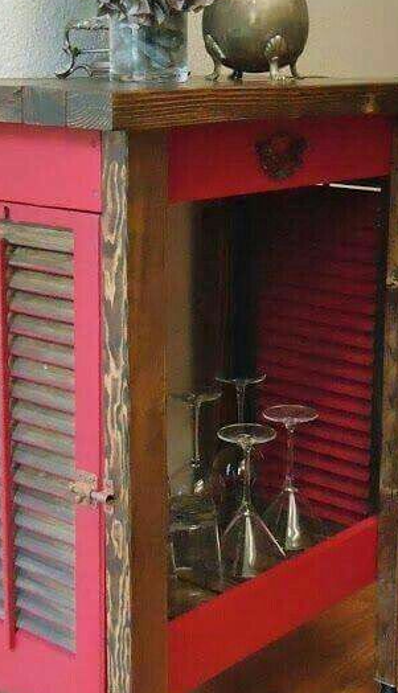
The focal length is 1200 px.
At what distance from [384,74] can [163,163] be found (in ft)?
4.19

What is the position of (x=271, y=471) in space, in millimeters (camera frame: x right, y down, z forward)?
(125, 216, 2083)

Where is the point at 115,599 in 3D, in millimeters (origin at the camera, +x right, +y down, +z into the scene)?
(-96, 292, 1390)

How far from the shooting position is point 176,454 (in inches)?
83.1

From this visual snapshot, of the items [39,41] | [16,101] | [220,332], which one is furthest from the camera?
[220,332]

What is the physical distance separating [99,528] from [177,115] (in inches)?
18.9

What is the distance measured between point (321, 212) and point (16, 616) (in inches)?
32.5

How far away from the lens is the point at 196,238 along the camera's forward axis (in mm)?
2070

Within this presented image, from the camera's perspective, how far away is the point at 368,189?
1.91 metres

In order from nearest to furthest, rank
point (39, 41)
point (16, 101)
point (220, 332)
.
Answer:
point (16, 101) → point (39, 41) → point (220, 332)

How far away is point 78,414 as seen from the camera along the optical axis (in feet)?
4.54

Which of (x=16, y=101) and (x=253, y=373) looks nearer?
(x=16, y=101)

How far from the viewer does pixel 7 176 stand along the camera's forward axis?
4.57 ft

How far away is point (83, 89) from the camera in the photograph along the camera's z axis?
4.02 ft

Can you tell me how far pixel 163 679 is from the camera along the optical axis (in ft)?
4.77

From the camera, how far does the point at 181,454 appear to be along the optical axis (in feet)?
6.95

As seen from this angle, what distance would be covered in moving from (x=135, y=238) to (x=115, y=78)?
1.03 feet

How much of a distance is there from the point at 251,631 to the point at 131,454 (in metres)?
0.45

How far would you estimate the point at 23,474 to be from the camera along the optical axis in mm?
1482

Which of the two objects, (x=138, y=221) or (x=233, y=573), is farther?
(x=233, y=573)

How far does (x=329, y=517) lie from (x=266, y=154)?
0.73 metres

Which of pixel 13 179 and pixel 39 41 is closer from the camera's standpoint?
pixel 13 179

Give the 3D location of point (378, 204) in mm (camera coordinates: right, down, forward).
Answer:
(281, -222, 1882)
